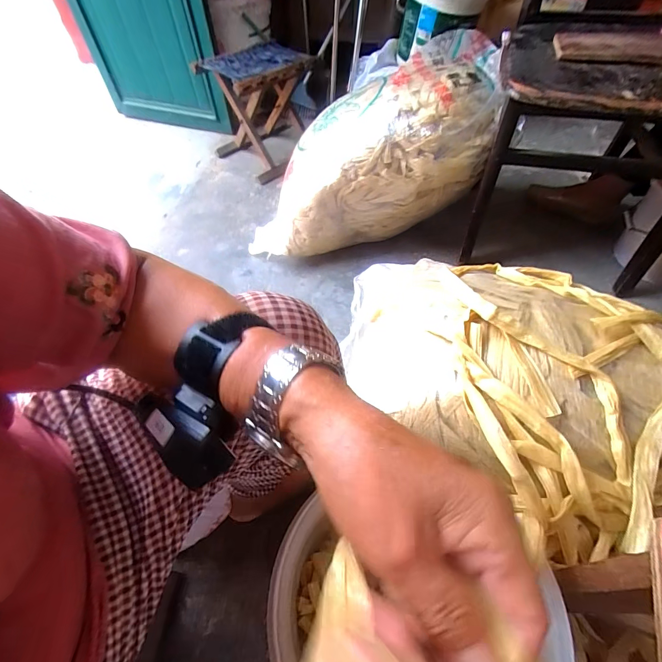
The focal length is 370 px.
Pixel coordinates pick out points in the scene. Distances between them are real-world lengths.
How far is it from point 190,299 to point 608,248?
3.762 feet

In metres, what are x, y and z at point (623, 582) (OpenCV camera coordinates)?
(0.220, 0.190, 0.278)

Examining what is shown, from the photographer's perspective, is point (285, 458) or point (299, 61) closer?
point (285, 458)

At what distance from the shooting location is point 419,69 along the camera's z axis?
0.803 metres

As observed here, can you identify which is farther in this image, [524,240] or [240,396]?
[524,240]

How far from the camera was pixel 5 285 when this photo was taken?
17.6 cm

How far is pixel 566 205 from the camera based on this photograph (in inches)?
43.14

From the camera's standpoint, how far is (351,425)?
0.161m

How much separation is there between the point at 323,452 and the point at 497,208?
3.699 ft

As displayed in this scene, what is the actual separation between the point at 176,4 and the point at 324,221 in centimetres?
85.2

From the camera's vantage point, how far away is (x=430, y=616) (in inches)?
5.30

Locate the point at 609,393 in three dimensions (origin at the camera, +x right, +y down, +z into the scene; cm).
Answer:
(34.9, 7.9, 46.3)

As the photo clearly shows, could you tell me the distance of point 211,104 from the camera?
52.28 inches

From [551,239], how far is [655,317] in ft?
1.925

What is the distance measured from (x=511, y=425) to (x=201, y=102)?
4.834 feet

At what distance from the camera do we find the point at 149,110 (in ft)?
4.815

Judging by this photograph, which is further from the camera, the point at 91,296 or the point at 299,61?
the point at 299,61

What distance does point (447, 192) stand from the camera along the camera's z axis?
0.828 metres

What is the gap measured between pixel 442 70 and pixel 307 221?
16.75 inches

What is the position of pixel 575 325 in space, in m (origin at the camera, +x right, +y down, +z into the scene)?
(0.362, -0.008, 0.547)

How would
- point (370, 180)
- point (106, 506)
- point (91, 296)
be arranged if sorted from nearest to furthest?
point (91, 296), point (106, 506), point (370, 180)

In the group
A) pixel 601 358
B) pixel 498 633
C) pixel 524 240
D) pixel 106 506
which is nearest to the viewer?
pixel 498 633

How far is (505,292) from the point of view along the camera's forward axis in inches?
23.95
